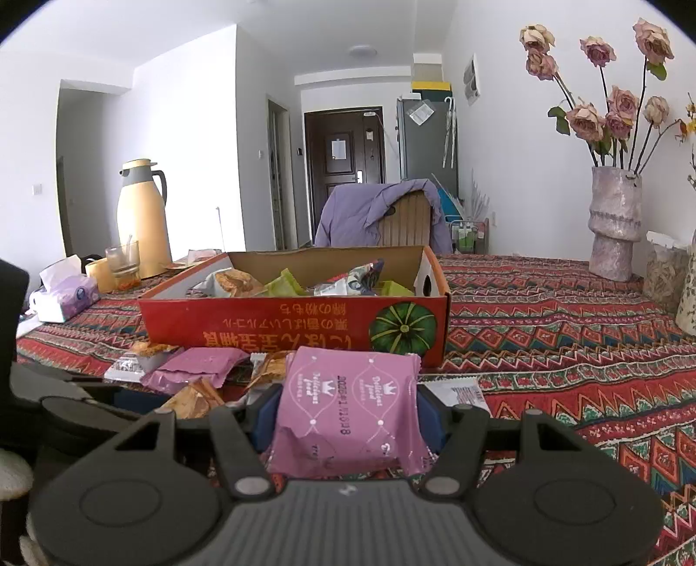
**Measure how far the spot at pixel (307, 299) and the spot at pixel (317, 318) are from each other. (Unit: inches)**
0.7

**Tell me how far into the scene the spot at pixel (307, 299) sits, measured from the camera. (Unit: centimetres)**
27.8

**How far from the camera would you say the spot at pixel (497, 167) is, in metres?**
1.626

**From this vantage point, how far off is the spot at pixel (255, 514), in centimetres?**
4.7

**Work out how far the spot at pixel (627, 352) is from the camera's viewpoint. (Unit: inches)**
10.5

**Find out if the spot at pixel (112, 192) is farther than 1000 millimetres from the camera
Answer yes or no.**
Yes.

